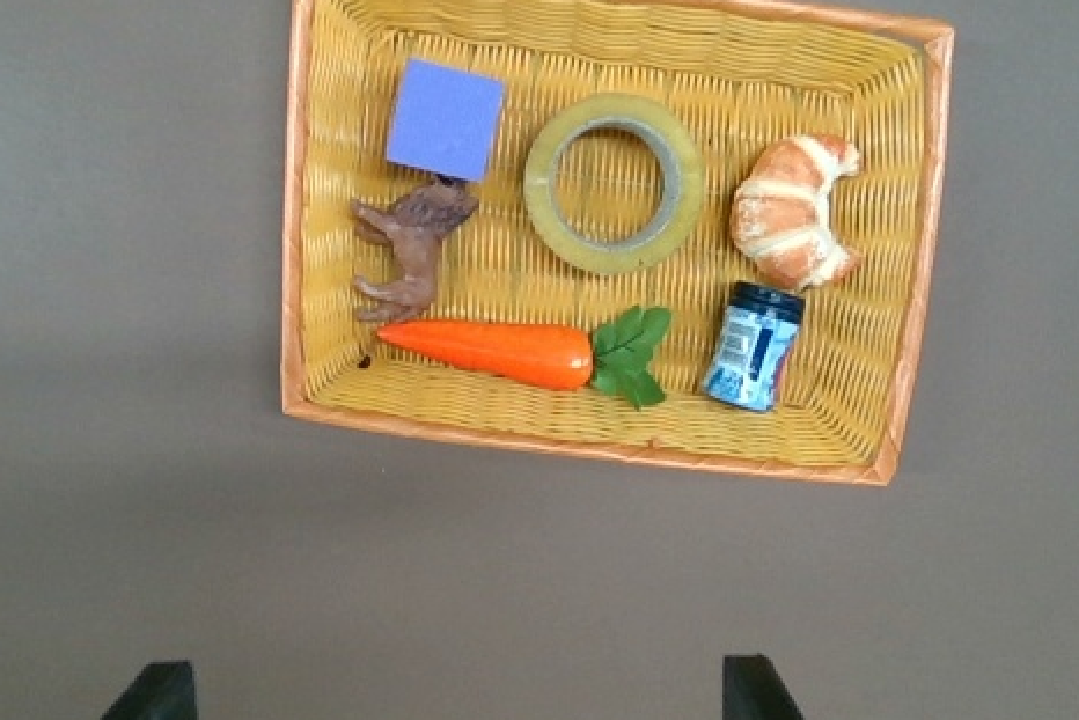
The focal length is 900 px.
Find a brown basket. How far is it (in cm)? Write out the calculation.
Location: (755, 70)
Opposite edges: (286, 182), (931, 255)
Span in pixels = √((931 − 286)² + (255 − 182)²) = 649 px
True span ≈ 39.7 cm
Distance from the camera = focal length × true span / span in pixels = 900 × 39.7 / 649 = 55.1 cm
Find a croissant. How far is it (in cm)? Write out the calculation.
Location: (781, 204)
Opposite edges: (793, 288), (796, 135)
Span in pixels = √((796 − 793)² + (288 − 135)²) = 153 px
True span ≈ 9.6 cm
Distance from the camera = focal length × true span / span in pixels = 900 × 9.6 / 153 = 56.5 cm
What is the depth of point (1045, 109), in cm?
59.9
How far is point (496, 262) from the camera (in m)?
0.610
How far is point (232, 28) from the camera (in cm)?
58.7
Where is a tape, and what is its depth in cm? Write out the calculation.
Location: (637, 116)
Opposite edges: (526, 205), (699, 162)
Span in pixels = √((699 − 526)² + (205 − 162)²) = 178 px
True span ≈ 11.0 cm
Distance from the camera = focal length × true span / span in pixels = 900 × 11.0 / 178 = 55.6 cm
